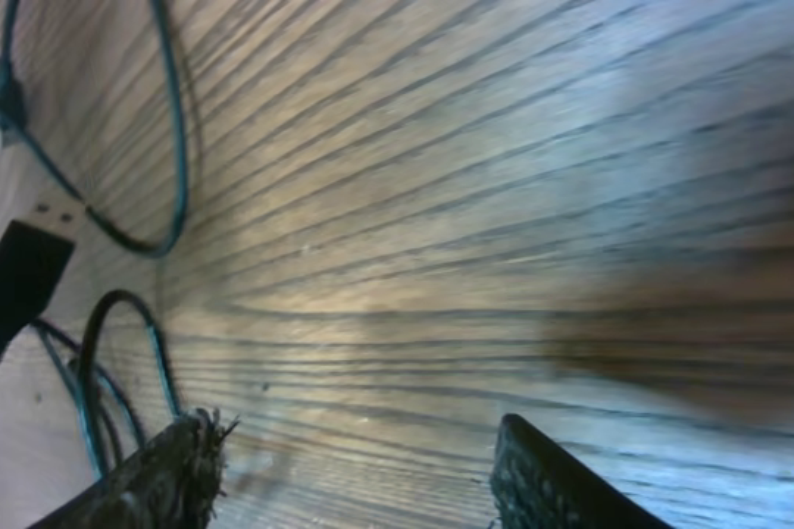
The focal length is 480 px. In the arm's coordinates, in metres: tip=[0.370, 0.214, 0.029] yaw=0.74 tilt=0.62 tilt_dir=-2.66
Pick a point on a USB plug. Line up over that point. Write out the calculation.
USB plug: at (22, 272)
Going straight down, the gripper lands at: (447, 361)
Offset right in the picture ≈ -0.088 m
Offset up in the picture ≈ 0.024 m
Picture right, in the arm's axes = (cos(yaw), sin(yaw)) = (cos(0.74), sin(0.74)) = (0.738, 0.674)
Picture up, in the arm's axes = (-sin(yaw), cos(yaw)) = (-0.674, 0.738)
Move = offset right × picture right + offset up × picture up = -0.088 × (0.738, 0.674) + 0.024 × (-0.674, 0.738) = (-0.081, -0.042) m
Target = tip + move = (0.370, 0.214) + (-0.081, -0.042) = (0.289, 0.172) m
Length of the move = √((-0.081)² + (-0.042)²) = 0.091 m
Lined up already (within 0.02 m)? 0.091 ≥ 0.02, so no
